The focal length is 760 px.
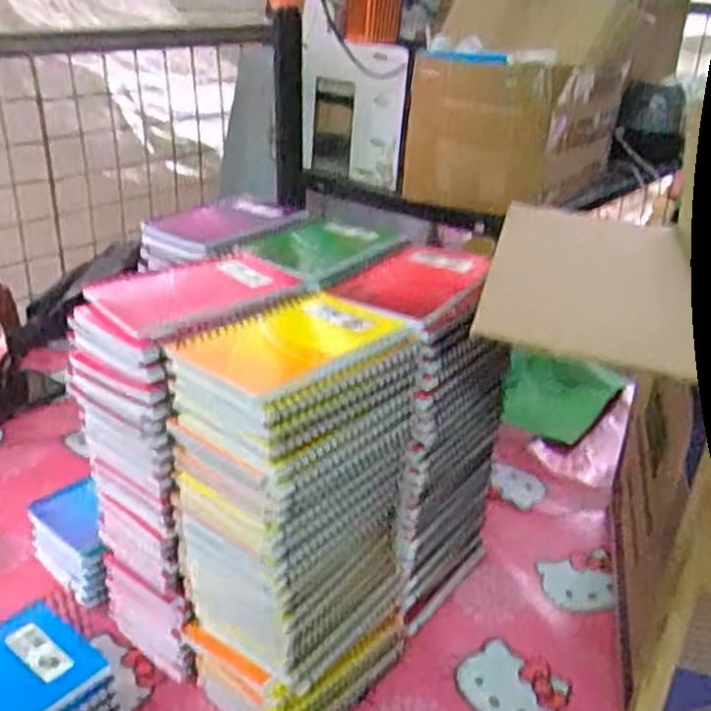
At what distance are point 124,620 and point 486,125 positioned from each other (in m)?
0.83

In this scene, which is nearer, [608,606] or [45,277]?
[608,606]

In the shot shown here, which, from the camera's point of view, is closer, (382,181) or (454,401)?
(454,401)

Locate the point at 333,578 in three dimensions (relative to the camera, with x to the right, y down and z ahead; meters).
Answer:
(-0.015, 0.147, 0.498)

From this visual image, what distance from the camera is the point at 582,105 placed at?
3.646ft

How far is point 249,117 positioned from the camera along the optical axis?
139.9 centimetres

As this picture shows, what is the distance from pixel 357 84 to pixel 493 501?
29.80 inches

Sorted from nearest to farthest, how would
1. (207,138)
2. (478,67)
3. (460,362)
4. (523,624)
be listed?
(460,362), (523,624), (478,67), (207,138)

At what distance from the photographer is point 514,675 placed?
590mm

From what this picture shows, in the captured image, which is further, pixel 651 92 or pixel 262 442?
pixel 651 92

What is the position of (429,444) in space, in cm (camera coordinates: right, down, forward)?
(5.4, 6.5, 54.8)

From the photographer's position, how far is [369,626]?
0.56 metres

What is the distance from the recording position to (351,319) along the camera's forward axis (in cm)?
49.7

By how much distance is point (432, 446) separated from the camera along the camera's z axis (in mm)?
554

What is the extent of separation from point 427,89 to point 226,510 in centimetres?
85.0

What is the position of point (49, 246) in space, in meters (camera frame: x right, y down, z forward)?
(-0.437, -0.155, 1.080)

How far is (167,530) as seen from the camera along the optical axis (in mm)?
518

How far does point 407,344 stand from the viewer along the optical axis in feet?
1.55

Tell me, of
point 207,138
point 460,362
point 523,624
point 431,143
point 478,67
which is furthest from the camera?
point 207,138

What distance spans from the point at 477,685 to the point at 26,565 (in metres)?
0.40

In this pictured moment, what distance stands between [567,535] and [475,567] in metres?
0.11

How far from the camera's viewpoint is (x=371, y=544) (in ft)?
1.73

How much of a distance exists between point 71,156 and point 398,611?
33.02 inches
